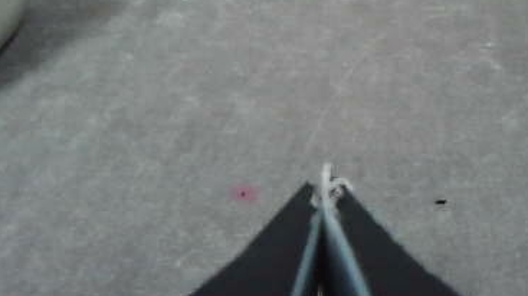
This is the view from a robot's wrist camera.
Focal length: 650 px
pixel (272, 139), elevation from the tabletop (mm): 0
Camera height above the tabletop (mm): 210
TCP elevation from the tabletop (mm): 114
